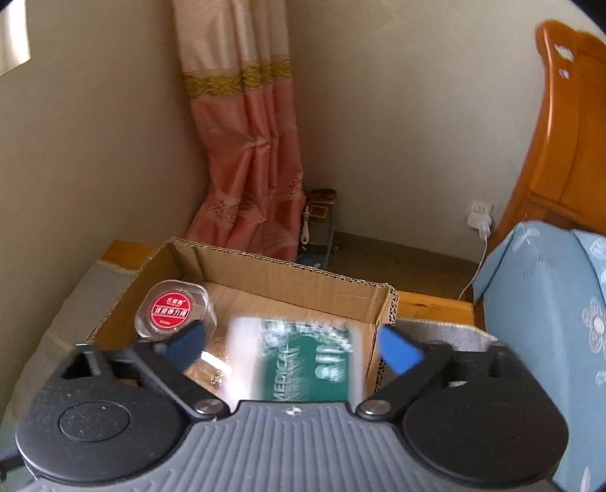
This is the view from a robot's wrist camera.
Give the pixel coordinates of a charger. (481, 220)
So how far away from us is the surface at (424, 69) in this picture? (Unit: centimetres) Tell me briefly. 59.6 centimeters, roughly.
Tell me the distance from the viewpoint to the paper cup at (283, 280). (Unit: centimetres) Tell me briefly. I don't see any paper cup in this image.
